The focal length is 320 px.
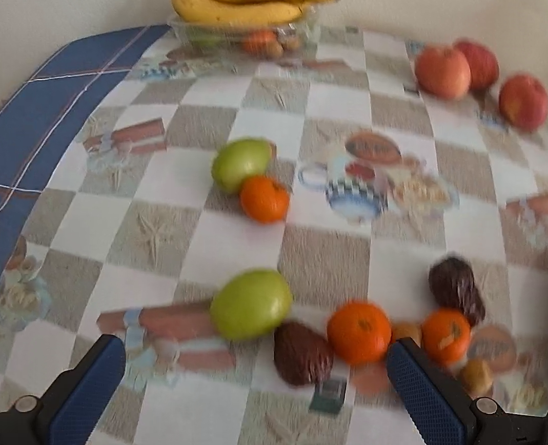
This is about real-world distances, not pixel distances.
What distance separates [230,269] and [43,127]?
323 millimetres

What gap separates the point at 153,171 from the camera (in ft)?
0.858

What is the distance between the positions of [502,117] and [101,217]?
0.476m

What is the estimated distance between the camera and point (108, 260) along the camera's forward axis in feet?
0.713

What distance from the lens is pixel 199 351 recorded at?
18.3cm

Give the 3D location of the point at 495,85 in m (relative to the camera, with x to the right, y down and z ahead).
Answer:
(0.345, -0.217, 0.366)

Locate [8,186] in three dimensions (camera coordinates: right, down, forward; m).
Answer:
(-0.300, -0.048, 0.264)

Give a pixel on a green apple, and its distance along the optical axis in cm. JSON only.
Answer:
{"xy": [251, 305], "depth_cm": 16.8}

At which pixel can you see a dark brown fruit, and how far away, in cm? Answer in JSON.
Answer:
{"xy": [302, 354], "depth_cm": 15.7}

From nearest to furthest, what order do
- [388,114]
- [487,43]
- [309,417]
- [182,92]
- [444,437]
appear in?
[444,437] < [309,417] < [388,114] < [182,92] < [487,43]

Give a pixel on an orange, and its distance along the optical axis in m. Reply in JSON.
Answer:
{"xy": [359, 331], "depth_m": 0.163}

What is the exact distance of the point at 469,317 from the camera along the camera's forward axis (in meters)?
0.175

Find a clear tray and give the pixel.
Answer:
(243, 33)

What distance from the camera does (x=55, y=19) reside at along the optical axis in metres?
0.417

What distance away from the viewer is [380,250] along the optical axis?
222 mm

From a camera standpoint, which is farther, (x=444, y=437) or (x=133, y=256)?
(x=133, y=256)

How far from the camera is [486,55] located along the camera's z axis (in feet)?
1.001

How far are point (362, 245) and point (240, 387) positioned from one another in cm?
13.0

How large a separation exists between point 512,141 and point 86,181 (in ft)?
1.528

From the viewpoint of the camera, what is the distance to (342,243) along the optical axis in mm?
226

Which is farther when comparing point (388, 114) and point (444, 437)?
point (388, 114)
